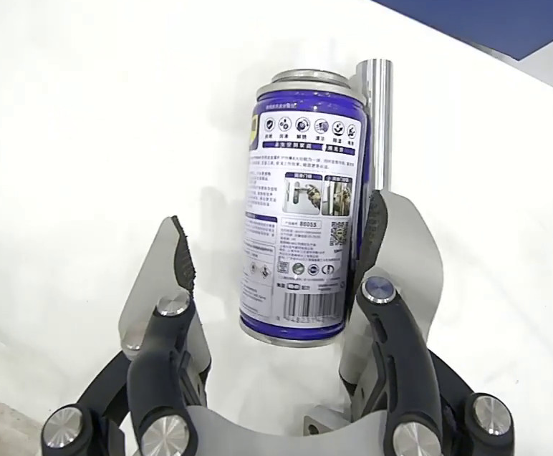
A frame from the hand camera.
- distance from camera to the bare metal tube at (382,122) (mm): 141
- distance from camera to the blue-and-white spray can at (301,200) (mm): 129
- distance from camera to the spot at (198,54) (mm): 156
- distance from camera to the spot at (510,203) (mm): 152
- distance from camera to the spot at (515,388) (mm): 162
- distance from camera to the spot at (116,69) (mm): 161
